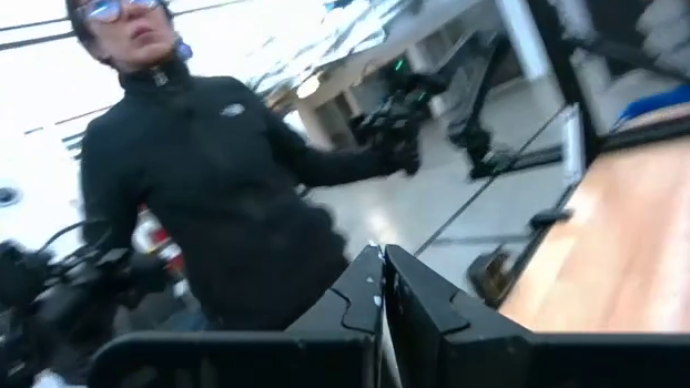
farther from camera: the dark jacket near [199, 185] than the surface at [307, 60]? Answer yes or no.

no

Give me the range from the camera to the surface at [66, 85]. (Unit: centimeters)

around 342.2 cm

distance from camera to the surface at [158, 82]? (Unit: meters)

around 0.607 m

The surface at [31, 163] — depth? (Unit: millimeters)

around 3165 mm

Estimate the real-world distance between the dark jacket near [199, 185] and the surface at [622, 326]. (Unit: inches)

around 22.5 in

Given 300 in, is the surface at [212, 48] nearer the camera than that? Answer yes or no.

yes

